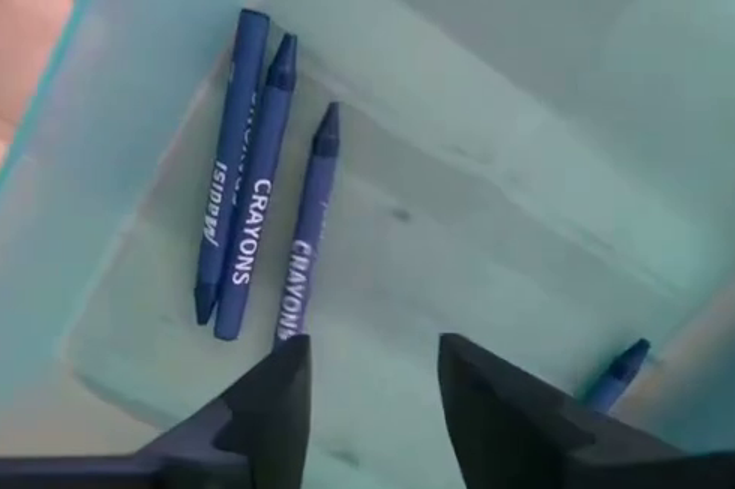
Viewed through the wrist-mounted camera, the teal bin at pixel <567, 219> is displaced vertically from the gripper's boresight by 1.8 cm up.
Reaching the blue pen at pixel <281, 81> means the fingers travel 2.5 cm to the left, 5.8 cm up and 3.9 cm forward.
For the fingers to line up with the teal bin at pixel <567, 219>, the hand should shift 6.1 cm to the right.
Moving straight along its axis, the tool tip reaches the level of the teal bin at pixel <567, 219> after 5.0 cm.
